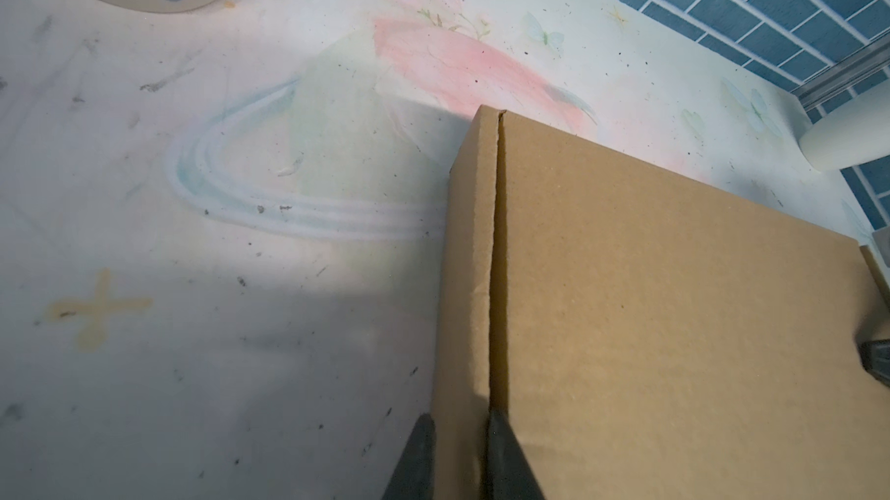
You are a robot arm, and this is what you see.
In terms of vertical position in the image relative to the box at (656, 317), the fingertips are further down.
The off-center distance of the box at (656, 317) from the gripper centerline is 8.1 cm to the right.
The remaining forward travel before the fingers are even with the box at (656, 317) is 4.4 cm.
